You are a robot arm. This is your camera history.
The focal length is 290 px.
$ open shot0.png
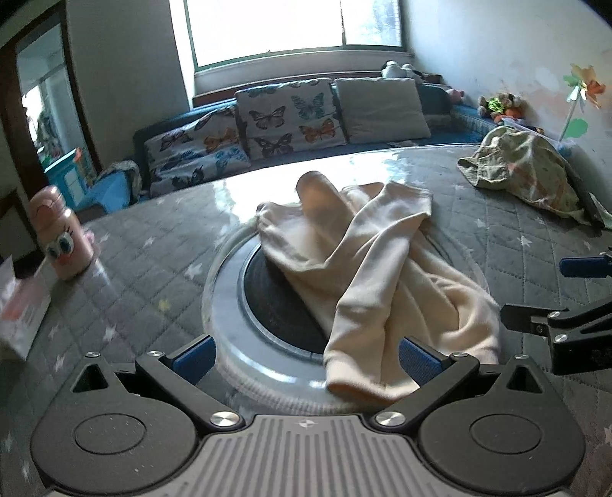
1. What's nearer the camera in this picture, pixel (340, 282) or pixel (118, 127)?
pixel (340, 282)
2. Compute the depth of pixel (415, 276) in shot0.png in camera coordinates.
about 254 millimetres
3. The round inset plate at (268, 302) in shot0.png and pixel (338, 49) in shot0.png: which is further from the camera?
pixel (338, 49) in shot0.png
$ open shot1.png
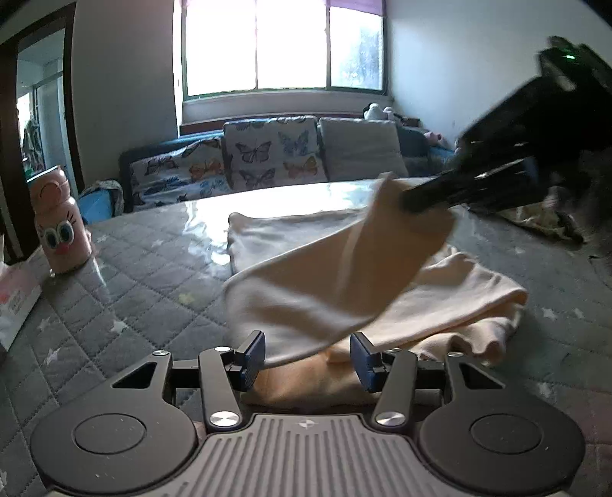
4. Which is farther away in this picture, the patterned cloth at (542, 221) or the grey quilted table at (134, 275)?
the patterned cloth
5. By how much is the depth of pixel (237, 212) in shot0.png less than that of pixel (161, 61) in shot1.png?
891 millimetres
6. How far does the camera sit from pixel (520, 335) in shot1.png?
about 214 millimetres
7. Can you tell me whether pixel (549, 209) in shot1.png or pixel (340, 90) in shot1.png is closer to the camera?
pixel (549, 209) in shot1.png
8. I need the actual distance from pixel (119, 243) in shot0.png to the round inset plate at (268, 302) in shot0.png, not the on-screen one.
about 319 millimetres
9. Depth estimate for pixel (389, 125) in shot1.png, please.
about 1856 millimetres
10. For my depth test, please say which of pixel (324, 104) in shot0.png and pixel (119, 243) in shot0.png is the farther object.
pixel (324, 104) in shot0.png
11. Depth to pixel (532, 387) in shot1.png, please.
about 164 millimetres
